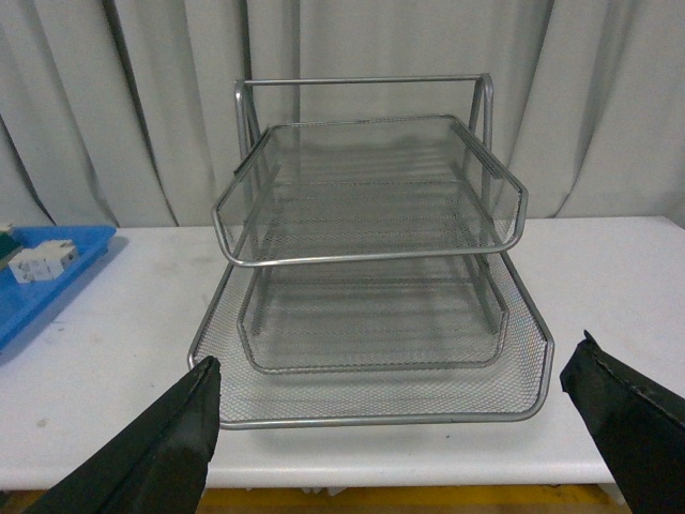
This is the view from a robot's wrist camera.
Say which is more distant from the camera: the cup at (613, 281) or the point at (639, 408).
Not visible
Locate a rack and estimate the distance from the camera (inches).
(369, 257), 13.2 inches
